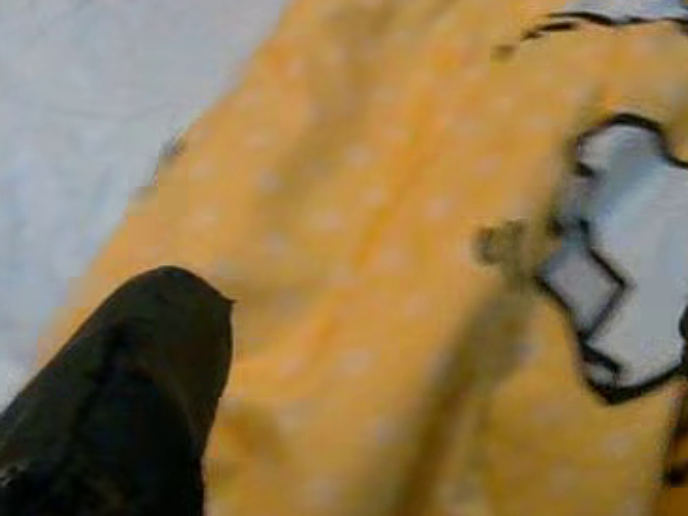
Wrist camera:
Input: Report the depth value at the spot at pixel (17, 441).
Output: about 6.6 cm
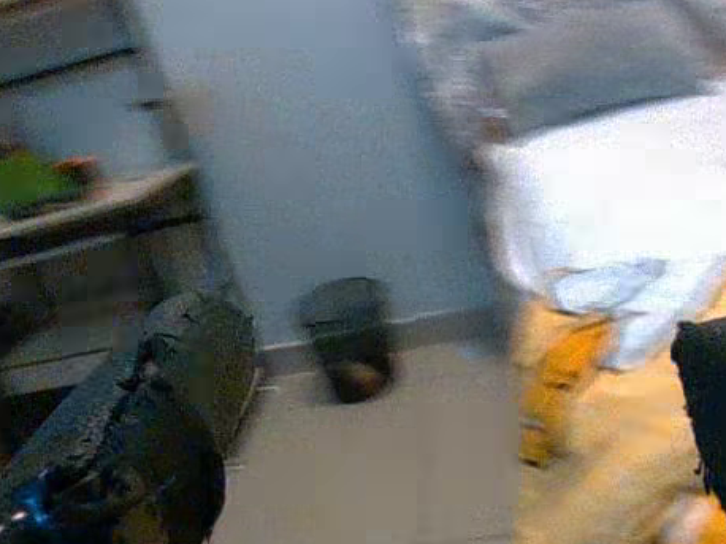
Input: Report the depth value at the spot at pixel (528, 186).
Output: about 94.7 cm
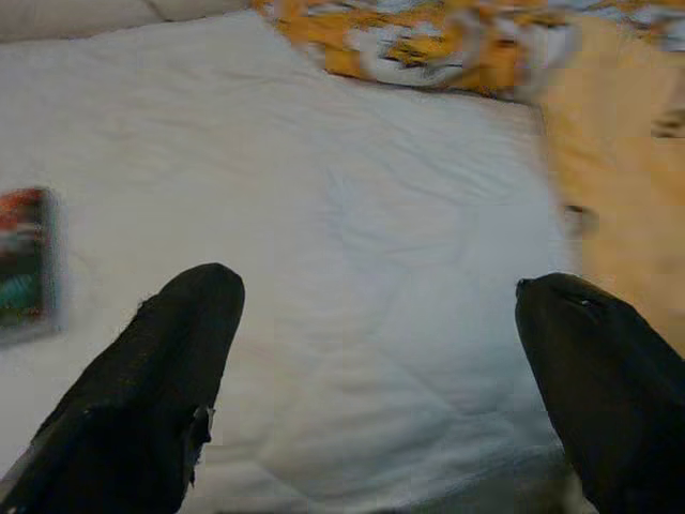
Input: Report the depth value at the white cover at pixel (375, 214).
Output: about 43.4 cm
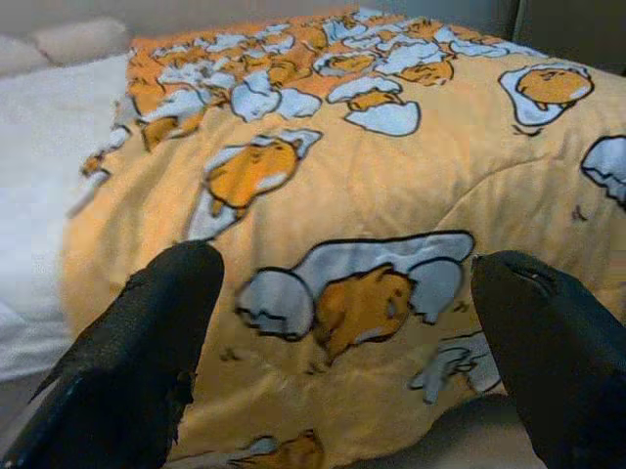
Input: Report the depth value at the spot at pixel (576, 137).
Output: about 53.9 cm
